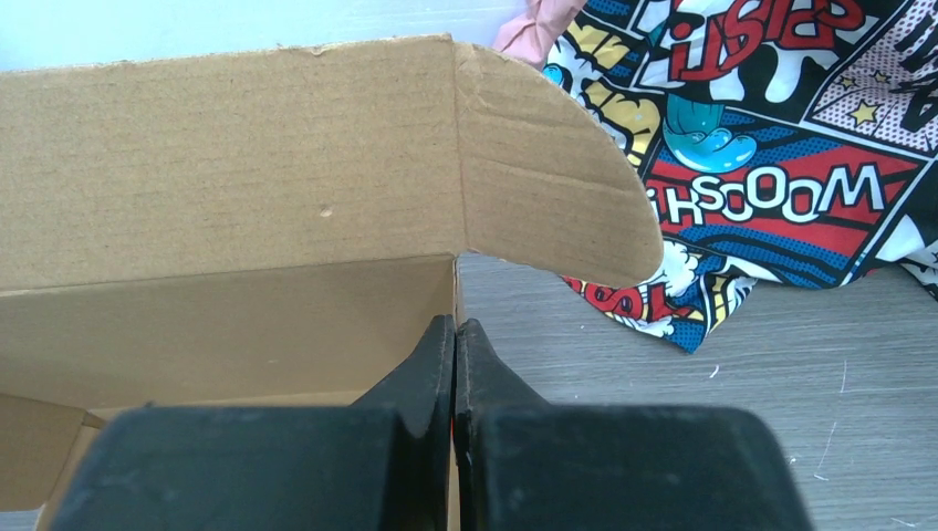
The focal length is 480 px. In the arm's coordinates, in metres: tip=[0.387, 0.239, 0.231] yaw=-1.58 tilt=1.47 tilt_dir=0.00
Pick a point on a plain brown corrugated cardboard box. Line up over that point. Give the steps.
Plain brown corrugated cardboard box: at (249, 194)
Going straight down, the gripper lands at: (484, 475)
Offset right in the picture ≈ -0.047 m
Offset up in the picture ≈ 0.016 m
Picture right, in the arm's axes = (cos(yaw), sin(yaw)) = (cos(-1.58), sin(-1.58)) = (-0.009, -1.000)
Picture up, in the arm's axes = (-sin(yaw), cos(yaw)) = (1.000, -0.009)
Move = offset right × picture right + offset up × picture up = -0.047 × (-0.009, -1.000) + 0.016 × (1.000, -0.009) = (0.016, 0.047) m
New position = tip + move = (0.387, 0.239) + (0.016, 0.047) = (0.403, 0.286) m
Length of the move = √(0.016² + 0.047²) = 0.050 m
Lined up to begin with (within 0.02 m)? 0.050 ≥ 0.02, so no
